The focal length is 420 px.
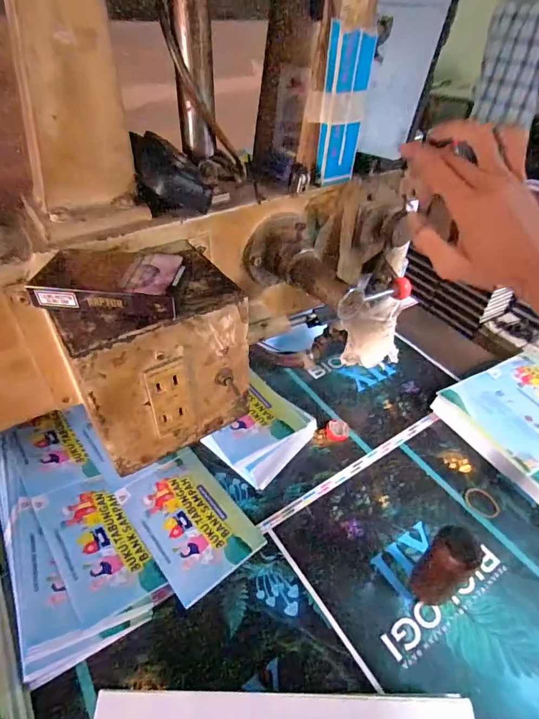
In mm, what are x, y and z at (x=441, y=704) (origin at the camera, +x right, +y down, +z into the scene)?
(147, 295, 357)

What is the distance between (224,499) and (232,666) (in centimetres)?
16.7

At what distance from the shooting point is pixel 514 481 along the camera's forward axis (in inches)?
21.17

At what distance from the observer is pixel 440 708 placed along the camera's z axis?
35.5 cm

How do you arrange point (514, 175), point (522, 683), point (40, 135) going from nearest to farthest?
1. point (40, 135)
2. point (514, 175)
3. point (522, 683)

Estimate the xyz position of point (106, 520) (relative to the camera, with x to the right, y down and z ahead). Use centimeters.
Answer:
(-18.1, 17.8, 46.3)

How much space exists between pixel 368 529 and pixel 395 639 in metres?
0.11

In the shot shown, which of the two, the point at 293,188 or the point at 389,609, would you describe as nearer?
the point at 293,188

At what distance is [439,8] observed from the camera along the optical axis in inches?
15.00

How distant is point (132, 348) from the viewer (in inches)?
10.13

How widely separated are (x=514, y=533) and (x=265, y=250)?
17.37 inches

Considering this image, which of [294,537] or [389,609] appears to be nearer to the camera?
[389,609]

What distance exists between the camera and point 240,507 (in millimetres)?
503

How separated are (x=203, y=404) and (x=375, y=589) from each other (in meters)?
0.29

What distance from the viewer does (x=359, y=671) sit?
1.277ft

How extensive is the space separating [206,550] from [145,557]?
6.5cm

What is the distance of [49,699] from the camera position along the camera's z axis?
36.0 cm

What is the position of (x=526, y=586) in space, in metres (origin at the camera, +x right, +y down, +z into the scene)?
(0.279, 0.246, 0.452)

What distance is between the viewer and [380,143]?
434 millimetres

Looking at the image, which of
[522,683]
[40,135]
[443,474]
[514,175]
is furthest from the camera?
[443,474]

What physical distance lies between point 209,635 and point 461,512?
0.33 m

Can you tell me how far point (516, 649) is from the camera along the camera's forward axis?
407 millimetres

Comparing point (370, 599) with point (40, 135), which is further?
point (370, 599)
